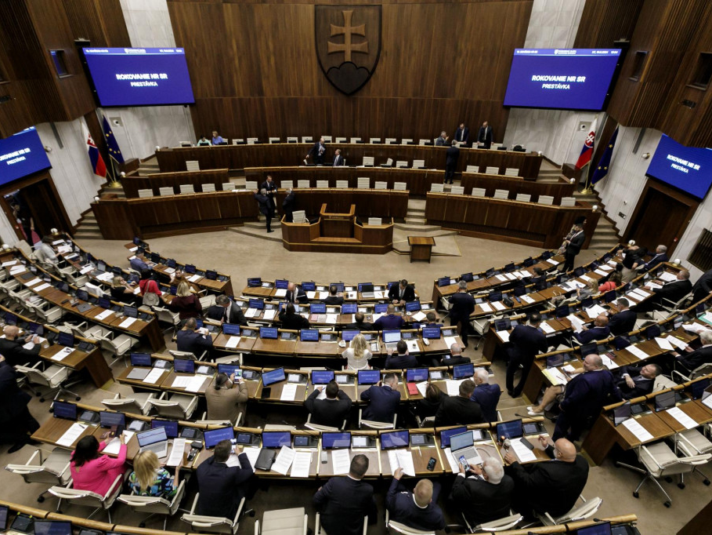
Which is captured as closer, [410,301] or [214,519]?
[214,519]

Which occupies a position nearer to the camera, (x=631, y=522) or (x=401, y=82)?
(x=631, y=522)

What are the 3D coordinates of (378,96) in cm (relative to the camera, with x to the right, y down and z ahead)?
(100, -757, 1653)

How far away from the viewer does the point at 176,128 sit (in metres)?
17.9

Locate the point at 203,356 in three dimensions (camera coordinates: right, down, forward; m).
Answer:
(-2.75, 1.60, 6.68)

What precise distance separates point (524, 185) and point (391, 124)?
269 inches

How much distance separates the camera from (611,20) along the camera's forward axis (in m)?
12.9

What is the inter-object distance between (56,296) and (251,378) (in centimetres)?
578

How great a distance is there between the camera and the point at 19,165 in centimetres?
1112

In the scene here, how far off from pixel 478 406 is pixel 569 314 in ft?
12.7

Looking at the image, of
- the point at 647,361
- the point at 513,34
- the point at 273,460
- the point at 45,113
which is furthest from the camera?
the point at 513,34

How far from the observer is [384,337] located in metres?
6.88

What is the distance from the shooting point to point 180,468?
15.3ft

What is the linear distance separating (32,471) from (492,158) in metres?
15.2

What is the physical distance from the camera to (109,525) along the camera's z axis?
12.6 feet

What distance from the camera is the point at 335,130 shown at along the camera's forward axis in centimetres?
1727

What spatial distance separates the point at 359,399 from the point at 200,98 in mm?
15677

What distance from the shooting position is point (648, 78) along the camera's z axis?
11.0 metres

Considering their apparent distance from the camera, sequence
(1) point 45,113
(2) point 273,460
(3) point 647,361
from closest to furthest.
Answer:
(2) point 273,460
(3) point 647,361
(1) point 45,113

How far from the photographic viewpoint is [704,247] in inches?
390

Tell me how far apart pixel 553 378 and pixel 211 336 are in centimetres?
600

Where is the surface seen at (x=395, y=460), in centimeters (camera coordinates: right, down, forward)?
(50, 243, 472)

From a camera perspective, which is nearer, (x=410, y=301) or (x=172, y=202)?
(x=410, y=301)
